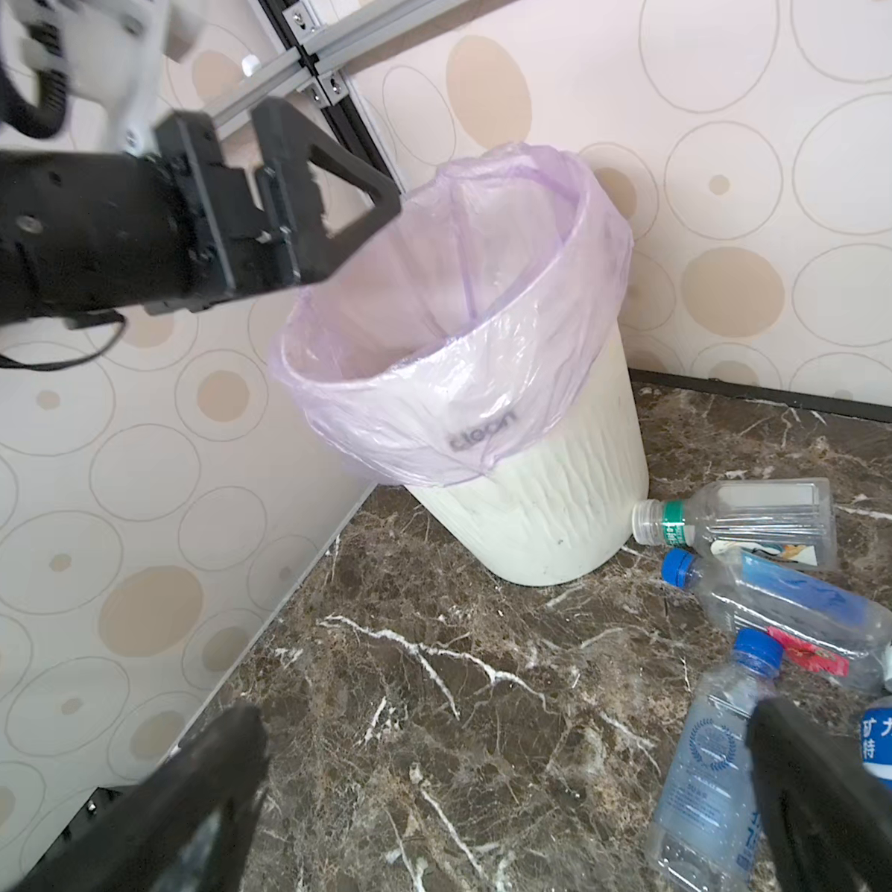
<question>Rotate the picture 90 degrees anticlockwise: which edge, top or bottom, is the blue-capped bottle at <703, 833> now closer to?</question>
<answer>top</answer>
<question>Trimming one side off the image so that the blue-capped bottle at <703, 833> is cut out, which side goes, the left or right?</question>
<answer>right</answer>
